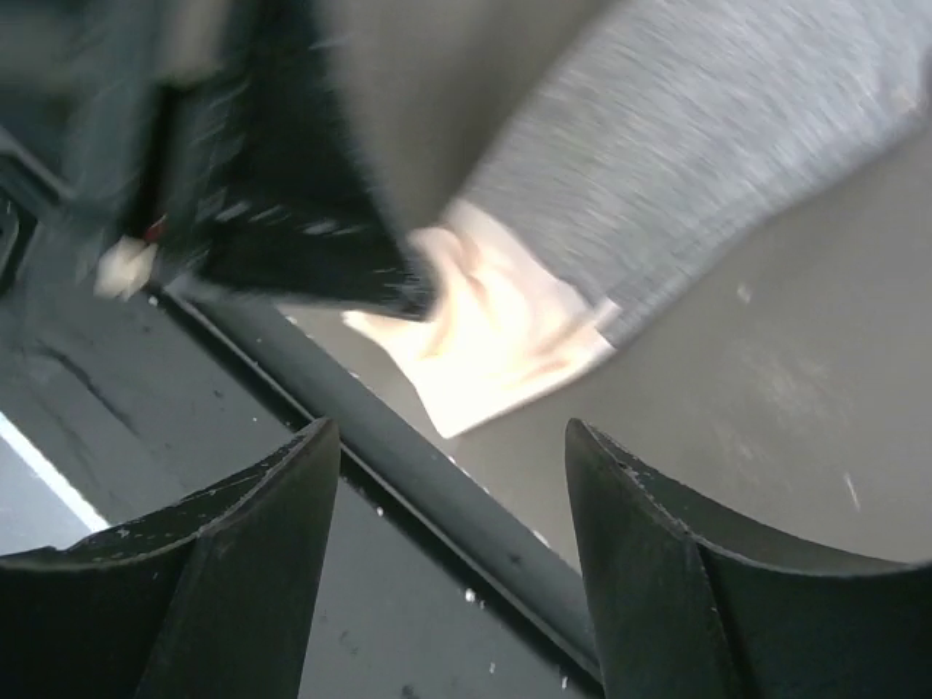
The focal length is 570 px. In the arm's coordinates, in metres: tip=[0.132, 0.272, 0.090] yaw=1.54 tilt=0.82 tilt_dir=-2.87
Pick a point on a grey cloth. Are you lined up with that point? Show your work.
Grey cloth: pixel (693, 117)
Where the gripper would land, going straight down: (515, 387)
Error right in the image ≈ 0.062 m
Error up in the image ≈ 0.098 m
Image right, in the arm's axes = (cos(yaw), sin(yaw)) = (cos(1.54), sin(1.54)) = (0.031, 1.000)
Image up, in the arm's axes = (-sin(yaw), cos(yaw)) = (-1.000, 0.031)
Move = error right × image right + error up × image up = 0.062 × (0.031, 1.000) + 0.098 × (-1.000, 0.031) = (-0.096, 0.065) m
Goal = tip + move = (0.132, 0.272) + (-0.096, 0.065) = (0.036, 0.337) m
Length of the move = √((-0.096)² + 0.065²) = 0.116 m
Lined up (within 0.02 m)? 0.116 ≥ 0.02, so no
